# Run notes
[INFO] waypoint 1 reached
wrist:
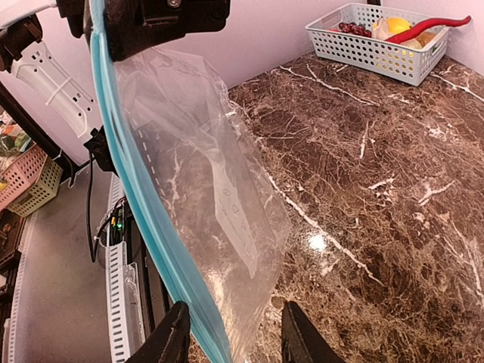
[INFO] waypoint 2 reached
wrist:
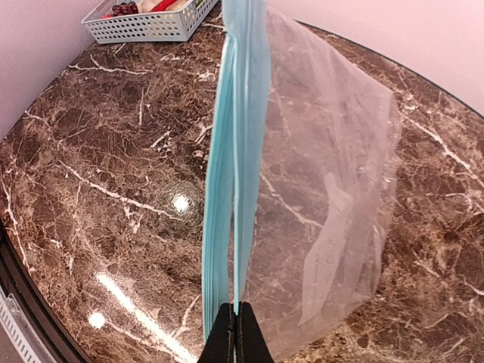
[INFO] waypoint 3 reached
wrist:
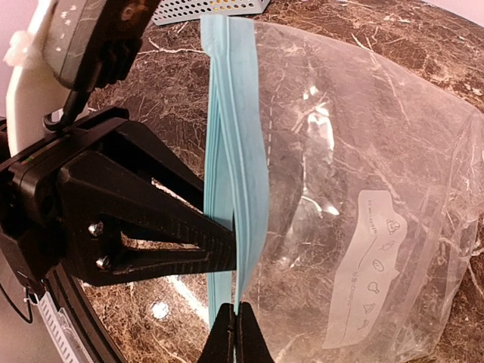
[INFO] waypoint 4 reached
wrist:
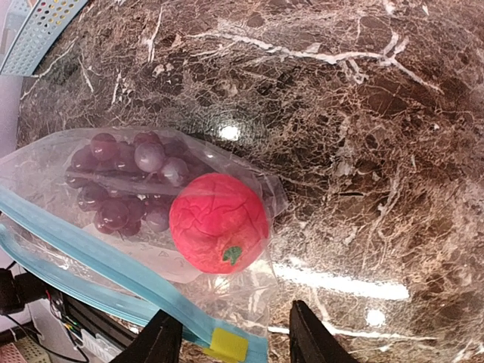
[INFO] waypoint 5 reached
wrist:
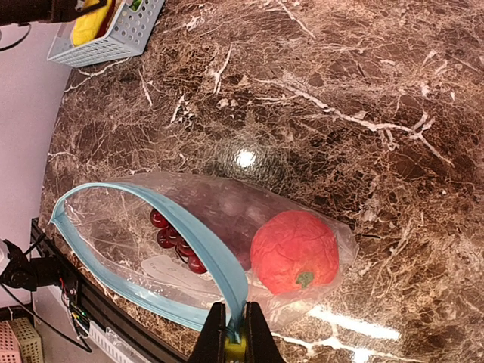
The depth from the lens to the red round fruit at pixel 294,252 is 155 millimeters.
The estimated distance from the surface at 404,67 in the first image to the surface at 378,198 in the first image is 278 millimeters.
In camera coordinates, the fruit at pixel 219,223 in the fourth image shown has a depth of 148 millimeters.
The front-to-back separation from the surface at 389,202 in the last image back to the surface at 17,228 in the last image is 314 millimeters.
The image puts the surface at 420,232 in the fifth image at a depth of 190 millimeters.
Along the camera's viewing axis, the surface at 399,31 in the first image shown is 424 millimeters out.
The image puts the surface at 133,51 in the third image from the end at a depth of 89 millimeters.
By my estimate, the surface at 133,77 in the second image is 456 millimeters from the camera.
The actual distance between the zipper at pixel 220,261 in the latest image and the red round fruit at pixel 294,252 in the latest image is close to 81 millimeters.
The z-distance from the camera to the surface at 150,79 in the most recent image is 363 millimeters.
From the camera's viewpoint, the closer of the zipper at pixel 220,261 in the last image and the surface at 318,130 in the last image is the zipper at pixel 220,261 in the last image.
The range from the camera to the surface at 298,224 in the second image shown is 306 millimeters.
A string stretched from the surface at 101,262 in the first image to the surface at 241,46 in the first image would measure 576 millimeters.
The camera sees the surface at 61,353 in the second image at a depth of 261 millimeters.
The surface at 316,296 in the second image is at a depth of 269 millimeters.
